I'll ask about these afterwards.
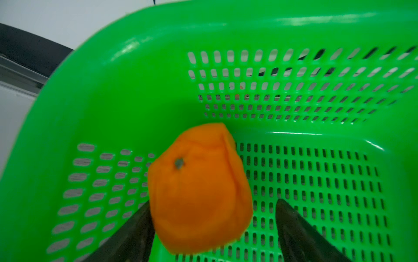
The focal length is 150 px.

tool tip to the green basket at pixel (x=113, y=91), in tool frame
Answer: left by 2.1 inches, up by 2.7 inches, forward by 0.7 inches
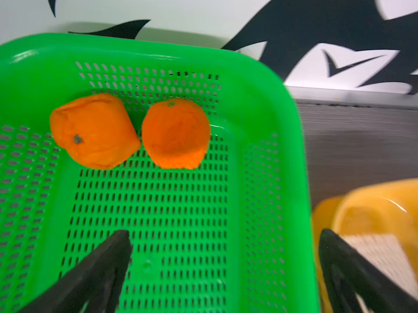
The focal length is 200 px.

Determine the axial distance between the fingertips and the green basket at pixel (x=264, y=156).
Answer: 3.7 inches
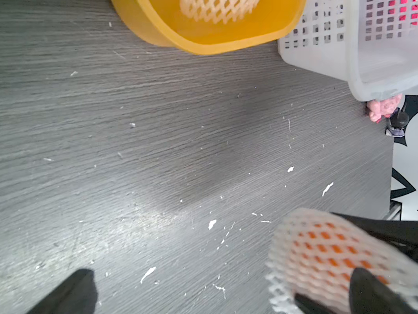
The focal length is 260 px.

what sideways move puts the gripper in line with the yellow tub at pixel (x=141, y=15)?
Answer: left by 1.6 inches
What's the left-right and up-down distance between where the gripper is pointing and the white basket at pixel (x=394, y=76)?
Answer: right by 7.6 inches, up by 0.5 inches
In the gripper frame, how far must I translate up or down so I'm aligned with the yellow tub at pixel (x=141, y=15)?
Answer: up by 3.1 inches
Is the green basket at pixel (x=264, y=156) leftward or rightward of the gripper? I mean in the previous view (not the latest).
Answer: right
